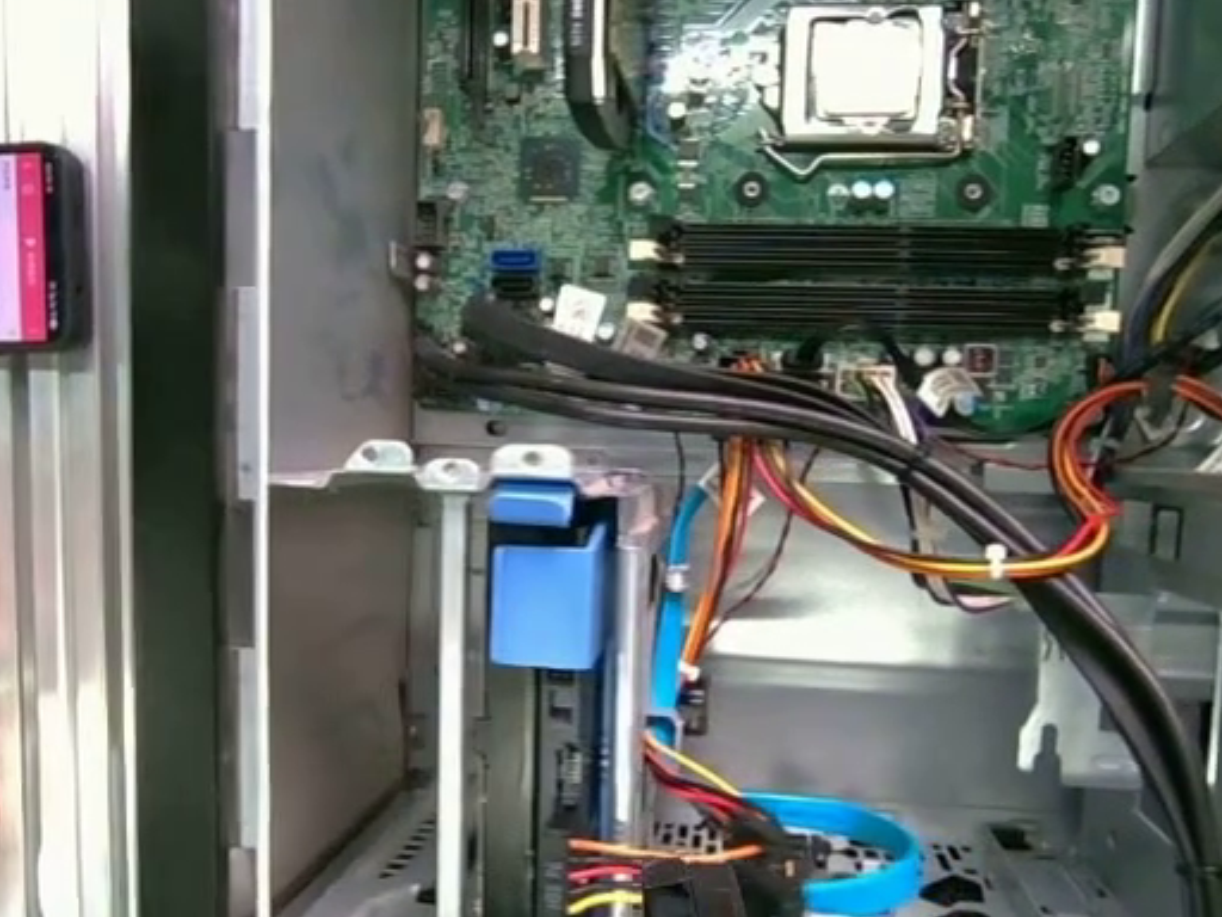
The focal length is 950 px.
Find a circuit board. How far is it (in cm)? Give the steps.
Position in the image: (762, 146)
Edges: (422, 163), (1126, 189)
Size in pixels = √((1126 - 422)² + (189 - 163)²) = 704 px
Actual size ≈ 24.4 cm
Depth = focal length · actual size / size in pixels = 950 · 24.4 / 704 = 32.9 cm
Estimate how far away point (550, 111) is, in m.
0.335
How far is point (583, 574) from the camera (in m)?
0.203
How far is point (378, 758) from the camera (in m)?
0.328
